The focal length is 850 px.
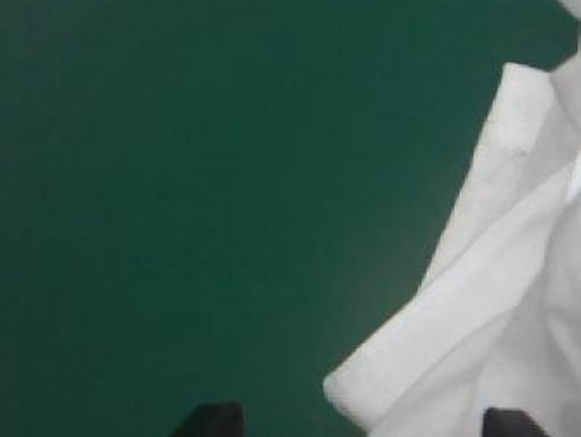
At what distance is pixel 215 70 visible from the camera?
0.31m

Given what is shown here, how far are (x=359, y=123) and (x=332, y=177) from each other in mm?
18

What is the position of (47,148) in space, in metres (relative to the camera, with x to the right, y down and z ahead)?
(-0.098, -0.028, 0.359)

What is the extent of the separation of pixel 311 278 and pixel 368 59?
0.229 ft

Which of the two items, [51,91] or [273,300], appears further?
[51,91]

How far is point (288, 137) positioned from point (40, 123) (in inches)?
5.36

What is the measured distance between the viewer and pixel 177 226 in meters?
0.30

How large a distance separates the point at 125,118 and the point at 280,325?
0.385 feet

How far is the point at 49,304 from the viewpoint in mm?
331

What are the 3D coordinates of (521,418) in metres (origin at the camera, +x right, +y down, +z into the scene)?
(0.031, 0.027, 0.112)

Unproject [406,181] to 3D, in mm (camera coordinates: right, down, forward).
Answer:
(33, -11, 243)

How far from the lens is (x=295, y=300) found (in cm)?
25.7

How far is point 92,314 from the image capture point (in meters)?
0.31

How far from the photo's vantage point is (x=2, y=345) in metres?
0.34

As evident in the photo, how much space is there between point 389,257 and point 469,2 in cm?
7.7

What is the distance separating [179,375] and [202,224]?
5.1cm

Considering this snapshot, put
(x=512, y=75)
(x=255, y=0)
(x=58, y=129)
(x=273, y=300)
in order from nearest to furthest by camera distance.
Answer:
(x=512, y=75) → (x=273, y=300) → (x=255, y=0) → (x=58, y=129)

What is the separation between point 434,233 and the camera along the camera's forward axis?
232 mm

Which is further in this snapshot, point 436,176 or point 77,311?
point 77,311

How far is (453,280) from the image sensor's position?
192mm

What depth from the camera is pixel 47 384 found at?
31.9cm

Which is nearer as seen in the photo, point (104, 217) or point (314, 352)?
point (314, 352)

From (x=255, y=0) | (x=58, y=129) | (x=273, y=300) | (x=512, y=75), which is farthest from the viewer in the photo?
(x=58, y=129)
